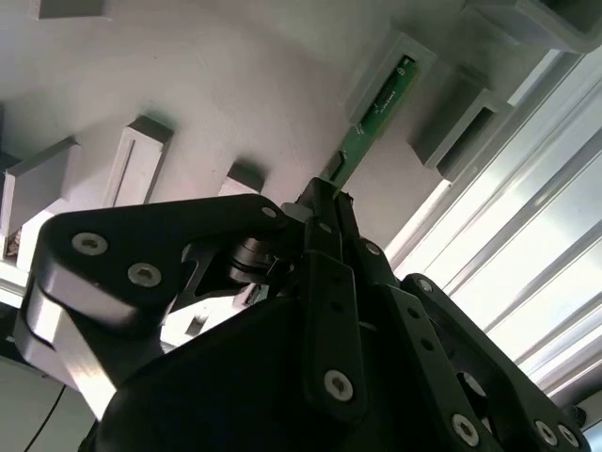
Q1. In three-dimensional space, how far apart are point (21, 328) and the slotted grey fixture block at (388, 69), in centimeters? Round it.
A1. My estimate is 13 cm.

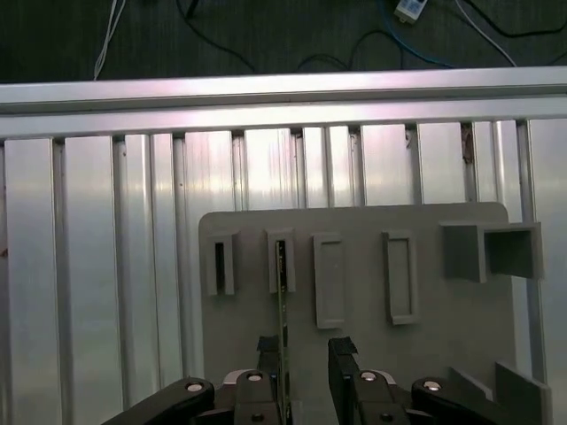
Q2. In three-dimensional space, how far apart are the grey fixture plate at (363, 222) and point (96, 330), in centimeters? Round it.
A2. My estimate is 19 cm.

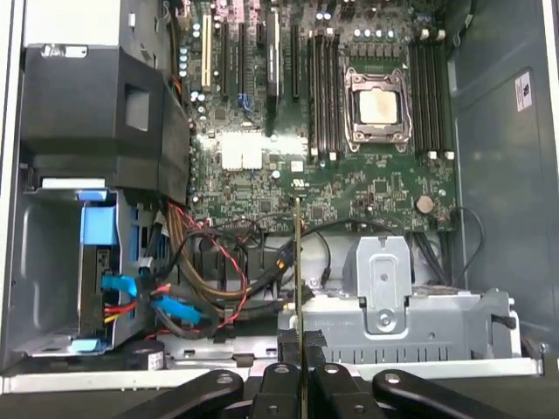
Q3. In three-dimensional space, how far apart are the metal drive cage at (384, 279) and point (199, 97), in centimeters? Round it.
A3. My estimate is 28 cm.

